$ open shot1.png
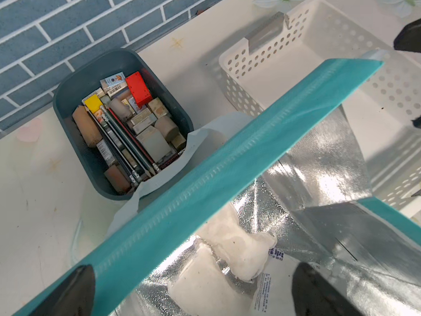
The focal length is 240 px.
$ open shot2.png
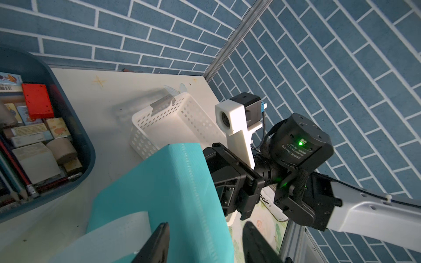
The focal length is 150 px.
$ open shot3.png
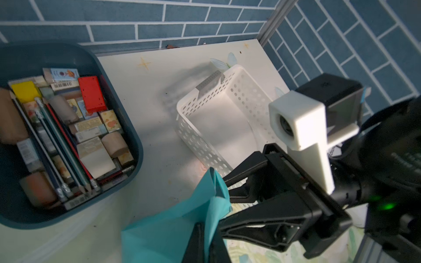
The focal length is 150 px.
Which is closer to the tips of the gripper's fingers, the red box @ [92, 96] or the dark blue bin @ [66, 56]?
the red box
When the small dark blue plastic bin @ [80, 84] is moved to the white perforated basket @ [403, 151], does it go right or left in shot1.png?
right
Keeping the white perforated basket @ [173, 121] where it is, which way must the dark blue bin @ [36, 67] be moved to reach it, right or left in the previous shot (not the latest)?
right
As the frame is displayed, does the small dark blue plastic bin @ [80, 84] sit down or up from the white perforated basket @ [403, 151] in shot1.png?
up
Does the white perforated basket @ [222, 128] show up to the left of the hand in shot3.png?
no
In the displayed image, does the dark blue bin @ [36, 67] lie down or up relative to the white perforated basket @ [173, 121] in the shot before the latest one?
up
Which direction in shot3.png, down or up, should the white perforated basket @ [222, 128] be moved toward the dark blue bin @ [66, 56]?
up
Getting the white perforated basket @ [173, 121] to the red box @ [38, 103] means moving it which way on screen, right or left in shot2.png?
left
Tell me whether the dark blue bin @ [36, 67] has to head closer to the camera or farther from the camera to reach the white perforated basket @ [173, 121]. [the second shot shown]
farther
